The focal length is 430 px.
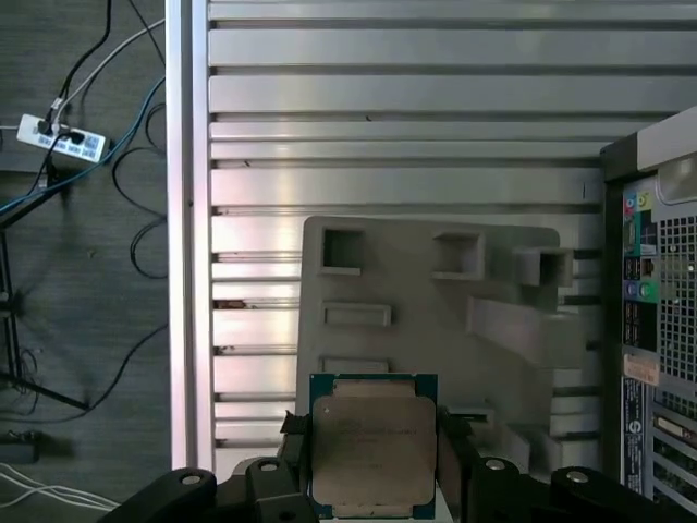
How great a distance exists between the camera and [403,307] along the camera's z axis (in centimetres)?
36.2

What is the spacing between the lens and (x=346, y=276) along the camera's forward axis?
0.361m

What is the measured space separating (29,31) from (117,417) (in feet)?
3.607

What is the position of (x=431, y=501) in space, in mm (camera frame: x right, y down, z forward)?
(30, 81, 149)

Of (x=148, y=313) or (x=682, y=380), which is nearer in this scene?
(x=682, y=380)

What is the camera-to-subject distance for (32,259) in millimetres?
1185

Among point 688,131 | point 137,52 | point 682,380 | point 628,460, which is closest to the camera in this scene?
point 688,131

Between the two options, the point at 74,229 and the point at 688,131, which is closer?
the point at 688,131

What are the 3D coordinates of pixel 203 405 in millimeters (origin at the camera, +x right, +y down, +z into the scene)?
(-122, 118, 366)

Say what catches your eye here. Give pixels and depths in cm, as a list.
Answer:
- cpu (373, 449): 14.6 cm
- grey fixture tray (436, 315): 36.2 cm
- power strip (62, 145): 115.5 cm

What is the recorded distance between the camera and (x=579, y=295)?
371 millimetres

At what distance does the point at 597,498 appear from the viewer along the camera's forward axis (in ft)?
0.315

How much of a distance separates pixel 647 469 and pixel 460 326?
193mm

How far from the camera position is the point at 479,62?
0.368 meters

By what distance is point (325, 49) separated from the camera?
36.6 cm

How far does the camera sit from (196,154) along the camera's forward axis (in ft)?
1.198

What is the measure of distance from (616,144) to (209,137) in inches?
13.05

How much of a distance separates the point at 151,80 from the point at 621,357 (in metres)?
1.269
